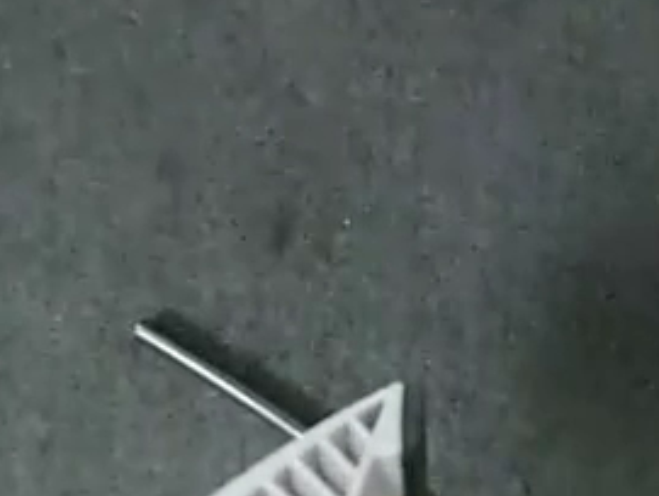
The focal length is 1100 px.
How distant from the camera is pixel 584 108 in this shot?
0.15 m

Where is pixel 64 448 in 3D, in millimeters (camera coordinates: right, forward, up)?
(-38, 167, -29)

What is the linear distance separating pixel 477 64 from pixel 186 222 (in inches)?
1.87

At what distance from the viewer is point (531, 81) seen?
0.15 meters

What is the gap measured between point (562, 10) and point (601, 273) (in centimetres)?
3.7

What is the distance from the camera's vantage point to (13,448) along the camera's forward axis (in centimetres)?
16.8

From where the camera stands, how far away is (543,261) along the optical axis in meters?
0.15

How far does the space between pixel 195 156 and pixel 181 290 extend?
1.9cm

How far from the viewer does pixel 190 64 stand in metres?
0.16

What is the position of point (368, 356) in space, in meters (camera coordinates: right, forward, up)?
(0.006, 0.159, -0.016)

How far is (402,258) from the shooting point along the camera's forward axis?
0.518 ft

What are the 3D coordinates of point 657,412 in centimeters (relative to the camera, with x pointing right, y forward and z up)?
(4.6, 15.3, -2.3)

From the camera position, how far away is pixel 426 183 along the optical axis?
157mm

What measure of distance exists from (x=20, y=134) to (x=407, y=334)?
0.06 m

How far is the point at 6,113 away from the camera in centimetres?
16.6

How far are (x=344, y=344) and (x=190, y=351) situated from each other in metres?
0.02

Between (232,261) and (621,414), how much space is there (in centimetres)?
6.0

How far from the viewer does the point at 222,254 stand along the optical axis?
16.2cm
